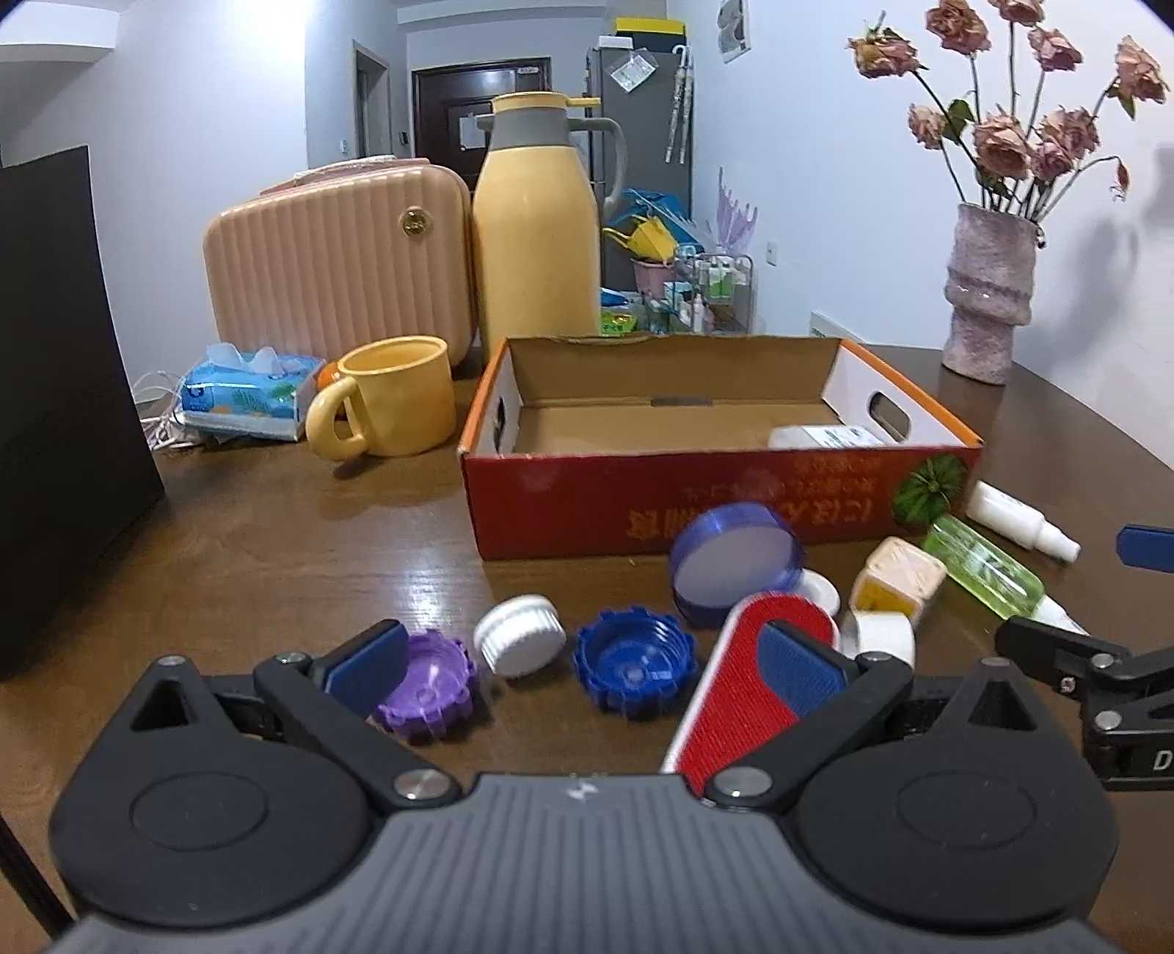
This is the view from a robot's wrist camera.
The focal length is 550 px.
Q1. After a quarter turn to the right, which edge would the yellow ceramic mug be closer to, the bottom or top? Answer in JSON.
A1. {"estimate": "top"}

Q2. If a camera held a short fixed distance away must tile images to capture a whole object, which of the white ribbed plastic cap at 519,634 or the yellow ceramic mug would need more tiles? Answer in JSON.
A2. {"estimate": "the yellow ceramic mug"}

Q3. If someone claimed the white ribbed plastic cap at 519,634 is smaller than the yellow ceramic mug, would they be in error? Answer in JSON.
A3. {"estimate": "no"}

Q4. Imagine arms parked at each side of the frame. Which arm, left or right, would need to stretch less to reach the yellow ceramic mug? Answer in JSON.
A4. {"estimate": "left"}

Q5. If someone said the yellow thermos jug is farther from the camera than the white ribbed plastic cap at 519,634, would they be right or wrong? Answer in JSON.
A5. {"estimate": "right"}

